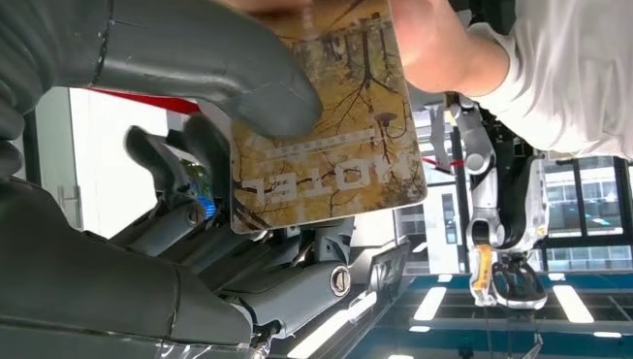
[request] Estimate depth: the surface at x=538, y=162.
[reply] 1.63 m.
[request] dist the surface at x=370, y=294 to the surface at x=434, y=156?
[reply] 1.78 m.
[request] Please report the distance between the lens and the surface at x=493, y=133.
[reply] 1.66 m.
